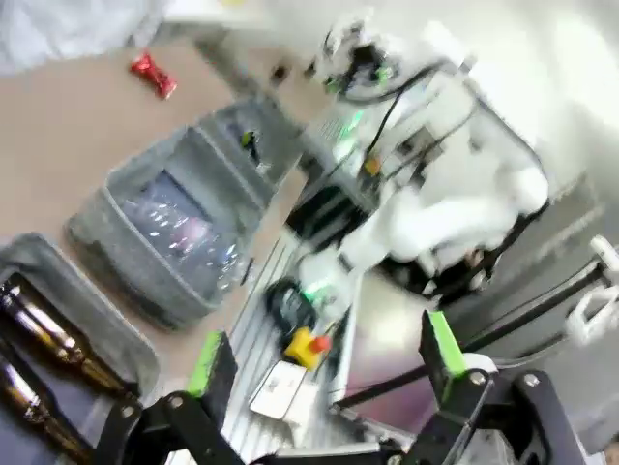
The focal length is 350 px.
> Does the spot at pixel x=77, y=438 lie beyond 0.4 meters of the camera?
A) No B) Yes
A
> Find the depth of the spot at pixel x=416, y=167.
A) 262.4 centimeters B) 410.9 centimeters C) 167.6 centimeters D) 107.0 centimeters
A
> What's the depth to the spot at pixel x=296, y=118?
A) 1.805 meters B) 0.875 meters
A
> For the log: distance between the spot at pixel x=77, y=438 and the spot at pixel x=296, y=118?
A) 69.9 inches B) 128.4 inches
A
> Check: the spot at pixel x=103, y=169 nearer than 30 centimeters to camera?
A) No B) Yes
A
